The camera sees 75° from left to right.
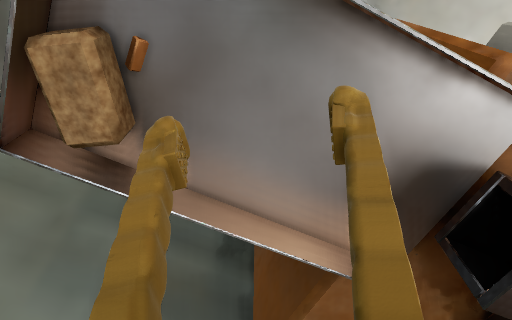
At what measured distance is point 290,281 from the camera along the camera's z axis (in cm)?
57.3

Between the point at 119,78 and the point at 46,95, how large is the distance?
59 mm

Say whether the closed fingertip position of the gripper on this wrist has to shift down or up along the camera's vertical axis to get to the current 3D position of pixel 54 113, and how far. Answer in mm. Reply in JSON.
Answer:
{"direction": "up", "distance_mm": 21}

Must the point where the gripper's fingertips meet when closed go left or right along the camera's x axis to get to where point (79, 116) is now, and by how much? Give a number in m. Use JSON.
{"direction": "left", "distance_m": 0.148}

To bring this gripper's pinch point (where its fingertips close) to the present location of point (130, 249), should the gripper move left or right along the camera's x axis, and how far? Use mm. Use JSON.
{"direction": "left", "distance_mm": 34}

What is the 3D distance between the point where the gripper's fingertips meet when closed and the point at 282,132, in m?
0.165

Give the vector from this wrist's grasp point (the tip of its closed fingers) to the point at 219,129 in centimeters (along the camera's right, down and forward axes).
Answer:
(-3.7, -1.2, 16.2)

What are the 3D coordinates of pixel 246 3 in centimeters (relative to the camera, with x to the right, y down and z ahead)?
(-0.8, -13.1, 28.0)

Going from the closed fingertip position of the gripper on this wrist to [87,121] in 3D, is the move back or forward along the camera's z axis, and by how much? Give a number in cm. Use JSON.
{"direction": "forward", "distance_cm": 11.0}

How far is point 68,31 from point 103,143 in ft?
0.307

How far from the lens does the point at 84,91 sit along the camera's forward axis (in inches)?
10.65

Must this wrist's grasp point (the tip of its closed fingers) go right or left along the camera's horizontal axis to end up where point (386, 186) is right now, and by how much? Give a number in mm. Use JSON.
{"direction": "right", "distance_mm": 37}

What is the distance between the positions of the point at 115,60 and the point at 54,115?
69mm

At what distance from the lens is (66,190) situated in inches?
36.82

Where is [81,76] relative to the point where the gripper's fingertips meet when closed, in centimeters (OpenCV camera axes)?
(-13.8, -4.8, 9.2)

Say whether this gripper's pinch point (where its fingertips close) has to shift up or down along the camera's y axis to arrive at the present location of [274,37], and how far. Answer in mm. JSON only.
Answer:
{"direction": "up", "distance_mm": 89}

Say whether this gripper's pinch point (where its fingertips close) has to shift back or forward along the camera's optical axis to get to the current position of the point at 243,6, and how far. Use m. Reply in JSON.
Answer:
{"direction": "forward", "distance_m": 0.108}

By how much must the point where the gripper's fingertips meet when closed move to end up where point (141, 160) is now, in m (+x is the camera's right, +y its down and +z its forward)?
(-0.048, 0.018, -0.032)

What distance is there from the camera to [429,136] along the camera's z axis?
1.105 ft

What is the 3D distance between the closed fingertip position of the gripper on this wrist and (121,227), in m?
0.090
